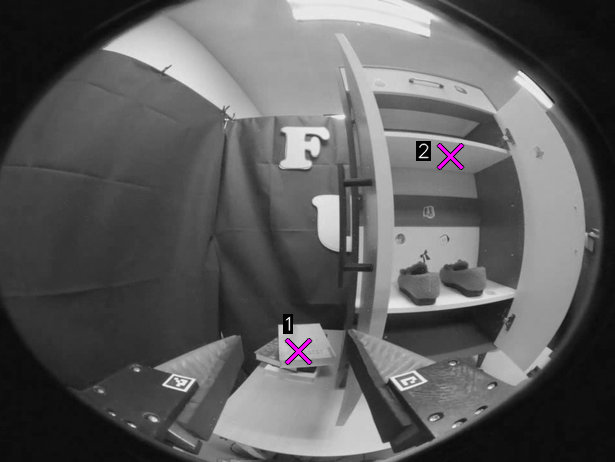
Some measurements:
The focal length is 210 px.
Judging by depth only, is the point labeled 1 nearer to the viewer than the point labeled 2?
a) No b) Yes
a
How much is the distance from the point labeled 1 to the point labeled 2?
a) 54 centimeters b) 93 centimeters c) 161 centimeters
b
